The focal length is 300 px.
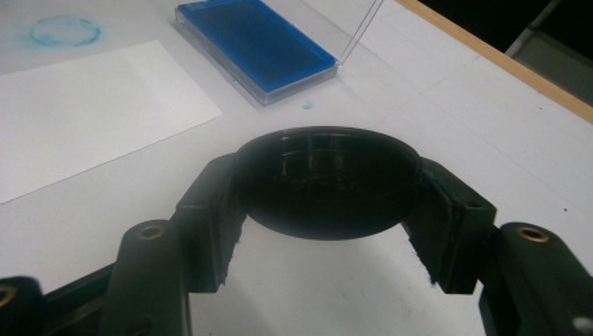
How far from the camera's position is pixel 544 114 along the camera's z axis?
1.061ft

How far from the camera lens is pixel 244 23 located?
0.284 meters

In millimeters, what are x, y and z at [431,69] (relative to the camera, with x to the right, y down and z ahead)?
(150, -110, 333)

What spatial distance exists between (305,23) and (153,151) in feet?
0.764

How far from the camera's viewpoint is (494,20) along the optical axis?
1.405 m

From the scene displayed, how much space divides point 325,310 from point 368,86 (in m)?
0.208

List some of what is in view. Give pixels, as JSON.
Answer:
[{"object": "round black cap", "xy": [326, 181]}]

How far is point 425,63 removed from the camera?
33.9 cm

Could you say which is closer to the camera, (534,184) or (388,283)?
(388,283)

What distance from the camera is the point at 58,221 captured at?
0.159m

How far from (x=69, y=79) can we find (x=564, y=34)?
1718mm

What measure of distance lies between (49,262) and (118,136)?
0.084 meters

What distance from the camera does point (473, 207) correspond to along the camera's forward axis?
0.068m

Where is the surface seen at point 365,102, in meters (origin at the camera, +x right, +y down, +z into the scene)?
(0.063, -0.059, 0.273)

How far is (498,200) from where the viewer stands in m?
0.233

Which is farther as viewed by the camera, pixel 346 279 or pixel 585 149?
pixel 585 149

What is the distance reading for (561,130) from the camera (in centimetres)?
31.0
